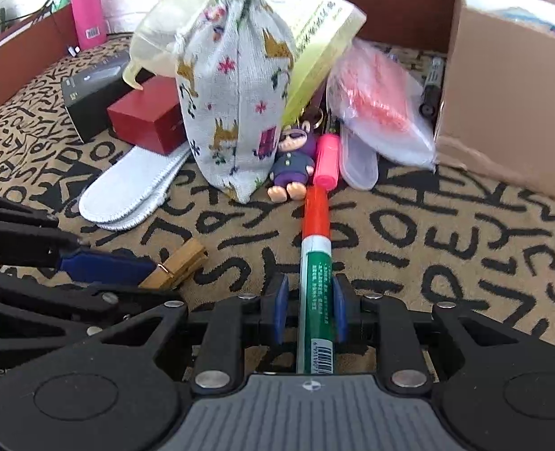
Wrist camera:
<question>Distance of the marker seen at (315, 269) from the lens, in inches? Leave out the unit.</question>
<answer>6.2</answer>
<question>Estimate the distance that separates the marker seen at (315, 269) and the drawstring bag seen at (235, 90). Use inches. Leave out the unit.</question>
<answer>4.0</answer>
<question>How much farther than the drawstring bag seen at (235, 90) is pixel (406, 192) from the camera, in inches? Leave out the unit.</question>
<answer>1.6</answer>
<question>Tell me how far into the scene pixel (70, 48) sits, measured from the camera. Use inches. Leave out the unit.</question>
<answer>19.6</answer>
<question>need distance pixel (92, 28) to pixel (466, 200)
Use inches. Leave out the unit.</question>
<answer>28.3</answer>
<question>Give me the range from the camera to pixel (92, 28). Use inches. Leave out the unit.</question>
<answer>20.6</answer>
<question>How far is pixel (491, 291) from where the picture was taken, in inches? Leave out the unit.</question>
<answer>6.0</answer>
